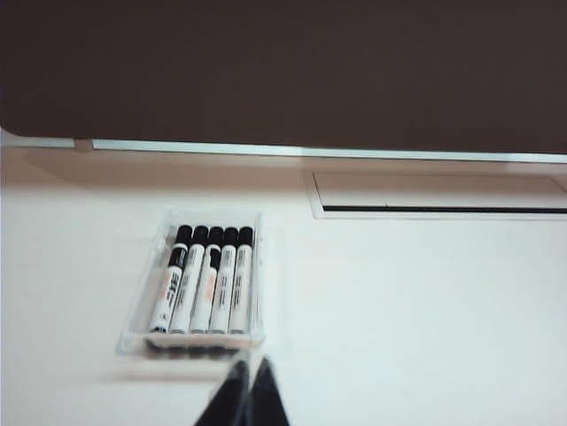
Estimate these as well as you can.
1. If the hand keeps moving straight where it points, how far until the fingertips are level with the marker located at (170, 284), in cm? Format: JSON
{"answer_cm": 21.7}
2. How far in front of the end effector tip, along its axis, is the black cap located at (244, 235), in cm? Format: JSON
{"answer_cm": 29.3}
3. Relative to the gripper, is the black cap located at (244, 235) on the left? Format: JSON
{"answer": true}
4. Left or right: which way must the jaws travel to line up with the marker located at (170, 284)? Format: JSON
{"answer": "left"}
